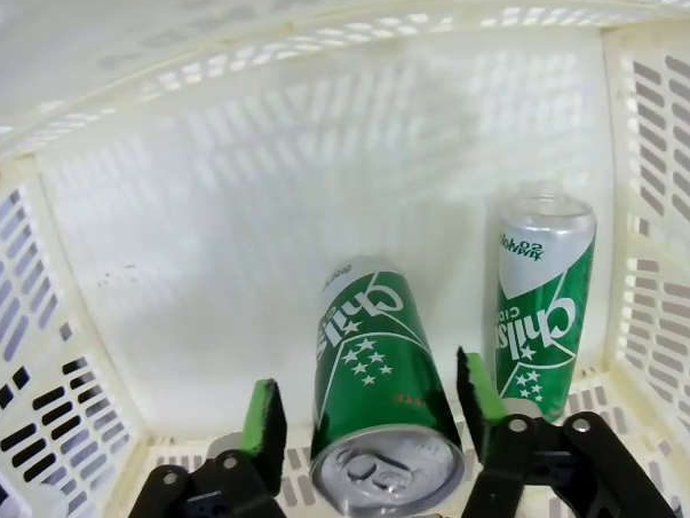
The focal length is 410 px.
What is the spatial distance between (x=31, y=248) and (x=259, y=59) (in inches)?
7.03

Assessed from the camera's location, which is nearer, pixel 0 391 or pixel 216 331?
pixel 0 391

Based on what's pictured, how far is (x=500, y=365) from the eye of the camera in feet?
0.752

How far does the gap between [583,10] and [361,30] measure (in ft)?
0.327

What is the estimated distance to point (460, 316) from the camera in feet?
0.813

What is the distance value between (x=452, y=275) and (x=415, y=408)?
13.0 centimetres

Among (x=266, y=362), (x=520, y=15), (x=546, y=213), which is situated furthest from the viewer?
(x=266, y=362)

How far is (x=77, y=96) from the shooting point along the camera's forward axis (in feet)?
0.373

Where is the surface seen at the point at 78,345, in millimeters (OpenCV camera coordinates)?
(-181, 56, 236)

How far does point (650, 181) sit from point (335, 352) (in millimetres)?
195

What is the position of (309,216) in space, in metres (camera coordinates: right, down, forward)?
(-0.020, -0.024, 0.226)

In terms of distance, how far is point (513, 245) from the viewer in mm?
197

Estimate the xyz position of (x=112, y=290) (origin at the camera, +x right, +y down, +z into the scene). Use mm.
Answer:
(-153, 19, 243)

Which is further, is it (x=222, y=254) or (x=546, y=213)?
(x=222, y=254)

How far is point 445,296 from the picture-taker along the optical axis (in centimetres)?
24.3

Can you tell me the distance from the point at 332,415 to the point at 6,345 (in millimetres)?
190

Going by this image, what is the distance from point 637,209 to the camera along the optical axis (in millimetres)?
204

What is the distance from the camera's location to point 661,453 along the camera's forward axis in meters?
0.177

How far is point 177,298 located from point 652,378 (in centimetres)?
30.8

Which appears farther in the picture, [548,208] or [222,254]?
[222,254]

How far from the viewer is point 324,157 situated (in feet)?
0.704

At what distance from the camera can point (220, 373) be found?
0.870ft

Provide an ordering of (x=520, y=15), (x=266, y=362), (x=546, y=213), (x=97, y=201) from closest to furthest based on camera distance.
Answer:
1. (x=520, y=15)
2. (x=546, y=213)
3. (x=97, y=201)
4. (x=266, y=362)
